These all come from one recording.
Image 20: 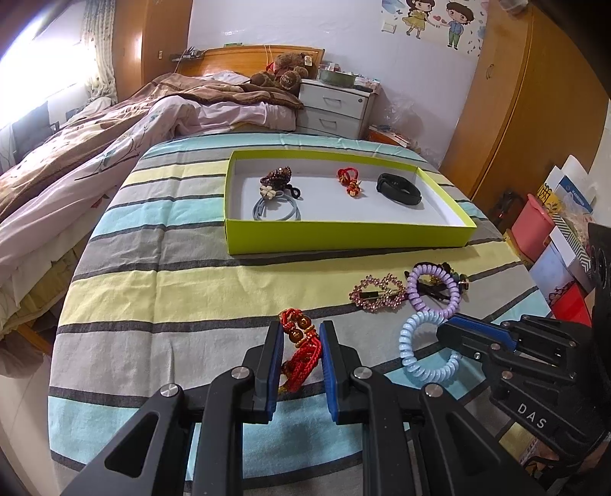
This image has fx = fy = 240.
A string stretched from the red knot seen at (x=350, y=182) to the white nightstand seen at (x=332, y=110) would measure 111.0 centimetres.
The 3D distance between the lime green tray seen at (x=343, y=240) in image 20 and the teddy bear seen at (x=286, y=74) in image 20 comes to 131.3 centimetres.
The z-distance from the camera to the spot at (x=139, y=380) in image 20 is 10.3 centimetres.
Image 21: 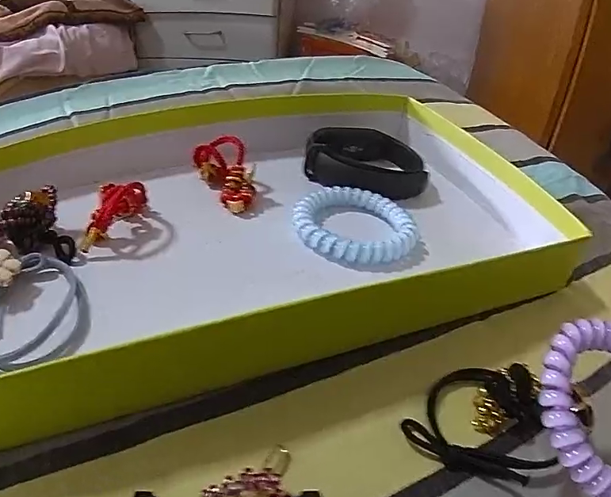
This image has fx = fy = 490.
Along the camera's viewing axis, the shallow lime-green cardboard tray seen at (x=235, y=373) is 13.8 centimetres out.
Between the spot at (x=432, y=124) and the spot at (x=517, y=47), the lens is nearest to the spot at (x=432, y=124).
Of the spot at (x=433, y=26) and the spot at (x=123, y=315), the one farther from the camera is the spot at (x=433, y=26).
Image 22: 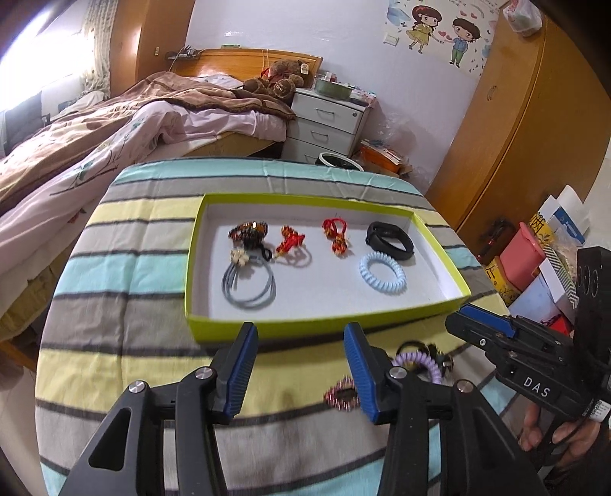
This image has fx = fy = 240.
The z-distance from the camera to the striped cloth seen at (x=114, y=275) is 16.1 centimetres.
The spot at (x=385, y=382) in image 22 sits 7.3 centimetres from the camera.
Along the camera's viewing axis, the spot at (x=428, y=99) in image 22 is 110.0 centimetres out.
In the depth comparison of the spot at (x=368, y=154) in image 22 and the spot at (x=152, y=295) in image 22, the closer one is the spot at (x=152, y=295) in image 22.
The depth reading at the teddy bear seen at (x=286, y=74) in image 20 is 97.8 centimetres.
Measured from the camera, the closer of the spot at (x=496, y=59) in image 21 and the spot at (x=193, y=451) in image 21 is the spot at (x=193, y=451) in image 21.
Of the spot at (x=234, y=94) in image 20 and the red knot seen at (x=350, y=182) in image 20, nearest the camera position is the red knot seen at (x=350, y=182) in image 20.
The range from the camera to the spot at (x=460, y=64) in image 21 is 159.4 centimetres.
